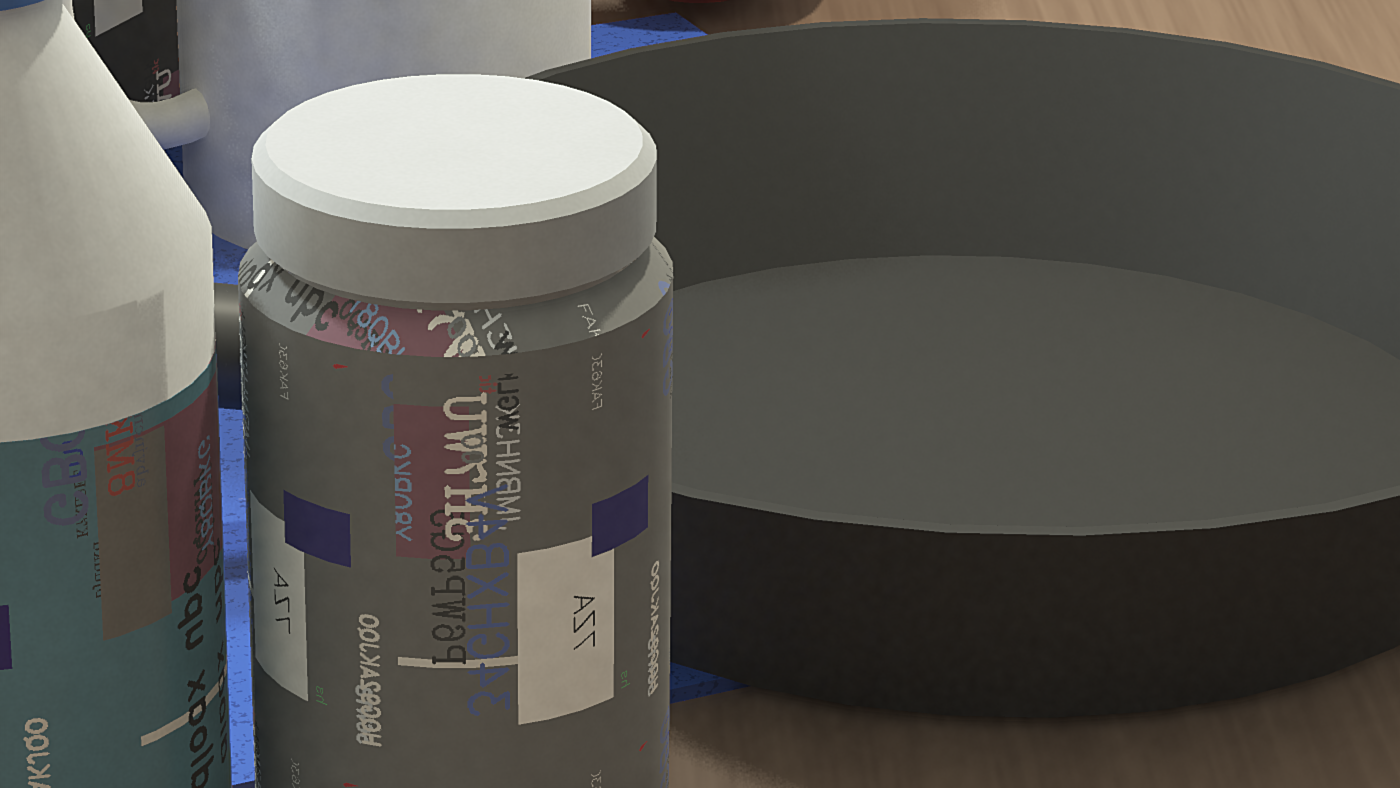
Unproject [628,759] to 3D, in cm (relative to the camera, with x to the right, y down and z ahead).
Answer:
(-1.0, 5.4, 66.7)

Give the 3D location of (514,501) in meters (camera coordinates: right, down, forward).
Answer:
(-0.026, 0.015, 0.637)

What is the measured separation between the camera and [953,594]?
72.1cm

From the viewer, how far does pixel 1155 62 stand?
0.917 meters

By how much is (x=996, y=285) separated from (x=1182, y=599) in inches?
7.40

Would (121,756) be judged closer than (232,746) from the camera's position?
Yes

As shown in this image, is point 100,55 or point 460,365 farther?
point 100,55

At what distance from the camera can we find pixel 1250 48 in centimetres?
91.2

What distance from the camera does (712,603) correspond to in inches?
29.22

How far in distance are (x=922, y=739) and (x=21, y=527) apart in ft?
0.613

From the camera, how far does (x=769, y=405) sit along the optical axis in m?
0.851

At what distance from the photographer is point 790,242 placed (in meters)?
0.913

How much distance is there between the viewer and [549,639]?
25.51 inches

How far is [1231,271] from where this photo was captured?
90.4 centimetres

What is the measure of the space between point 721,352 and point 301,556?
0.771 feet

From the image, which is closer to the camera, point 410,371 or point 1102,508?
point 410,371

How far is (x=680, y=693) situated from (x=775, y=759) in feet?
0.082
